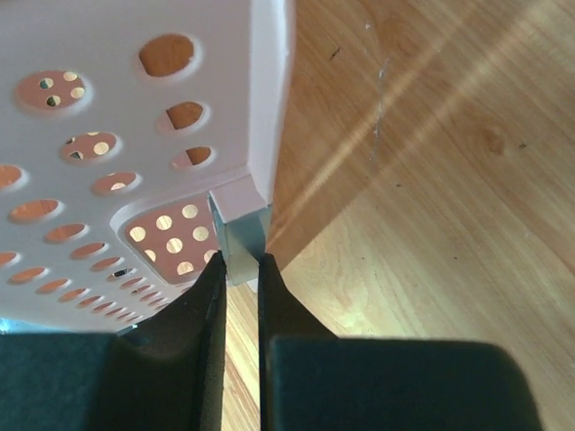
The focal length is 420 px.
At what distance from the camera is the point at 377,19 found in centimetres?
15.6

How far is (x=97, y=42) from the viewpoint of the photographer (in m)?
0.07

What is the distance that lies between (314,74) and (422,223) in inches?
3.03

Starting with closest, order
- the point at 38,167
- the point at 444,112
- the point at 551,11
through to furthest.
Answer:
the point at 38,167, the point at 551,11, the point at 444,112

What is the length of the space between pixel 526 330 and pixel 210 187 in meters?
0.11

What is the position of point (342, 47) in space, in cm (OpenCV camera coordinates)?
(2.2, -6.7, 16.8)

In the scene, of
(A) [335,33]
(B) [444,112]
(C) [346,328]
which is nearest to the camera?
(B) [444,112]

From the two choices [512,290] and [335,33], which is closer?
[512,290]

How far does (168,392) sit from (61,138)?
0.06 meters

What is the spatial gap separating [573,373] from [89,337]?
0.485ft

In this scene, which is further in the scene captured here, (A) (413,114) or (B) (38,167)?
(A) (413,114)

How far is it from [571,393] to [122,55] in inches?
6.12

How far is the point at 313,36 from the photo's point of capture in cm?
17.6

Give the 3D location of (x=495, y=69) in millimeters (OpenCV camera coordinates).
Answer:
(64, -45, 133)

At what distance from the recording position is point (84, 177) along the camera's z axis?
97 mm

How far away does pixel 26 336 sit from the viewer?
34 mm

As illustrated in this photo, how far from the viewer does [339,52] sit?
0.556 ft

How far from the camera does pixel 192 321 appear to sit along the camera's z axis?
86 millimetres

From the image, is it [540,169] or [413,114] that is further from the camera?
[413,114]

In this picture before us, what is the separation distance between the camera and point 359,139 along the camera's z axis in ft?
0.56

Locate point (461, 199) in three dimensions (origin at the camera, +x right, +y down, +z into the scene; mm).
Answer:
(59, -6, 147)

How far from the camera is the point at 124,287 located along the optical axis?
164 millimetres

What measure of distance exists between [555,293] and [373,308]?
67 mm
